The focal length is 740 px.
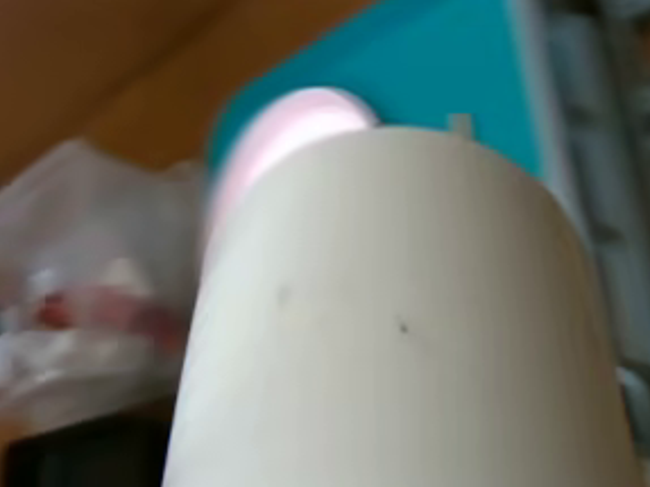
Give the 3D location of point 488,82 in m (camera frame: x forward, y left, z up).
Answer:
(0.421, -0.094, 0.092)

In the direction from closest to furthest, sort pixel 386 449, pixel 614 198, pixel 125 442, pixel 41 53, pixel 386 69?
pixel 386 449 < pixel 614 198 < pixel 386 69 < pixel 125 442 < pixel 41 53

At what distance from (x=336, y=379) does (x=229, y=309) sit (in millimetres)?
24

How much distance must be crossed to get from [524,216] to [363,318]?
32 millimetres

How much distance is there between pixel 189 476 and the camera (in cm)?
8.5

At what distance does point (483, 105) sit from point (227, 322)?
34.9 centimetres

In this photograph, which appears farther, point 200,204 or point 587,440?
point 200,204

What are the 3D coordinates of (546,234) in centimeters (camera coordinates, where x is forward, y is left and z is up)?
(10.6, -3.3, 0.1)

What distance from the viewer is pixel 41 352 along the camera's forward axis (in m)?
0.623

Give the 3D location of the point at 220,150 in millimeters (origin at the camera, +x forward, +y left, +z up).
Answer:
(593, 79, 71)

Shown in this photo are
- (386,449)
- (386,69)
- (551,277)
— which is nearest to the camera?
(386,449)

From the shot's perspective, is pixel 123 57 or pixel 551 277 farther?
pixel 123 57

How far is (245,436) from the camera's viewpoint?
82 millimetres

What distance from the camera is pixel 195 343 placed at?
0.103 m

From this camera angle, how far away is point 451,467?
0.073 meters

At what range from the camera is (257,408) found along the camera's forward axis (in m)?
0.084

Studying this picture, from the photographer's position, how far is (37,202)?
678 millimetres

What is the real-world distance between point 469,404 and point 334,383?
0.015m

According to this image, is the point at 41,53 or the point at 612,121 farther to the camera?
the point at 41,53

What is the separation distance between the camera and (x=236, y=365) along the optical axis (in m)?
0.091

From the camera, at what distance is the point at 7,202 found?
26.35 inches

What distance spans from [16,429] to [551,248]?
81.5 centimetres

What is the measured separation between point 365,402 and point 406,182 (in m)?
0.036
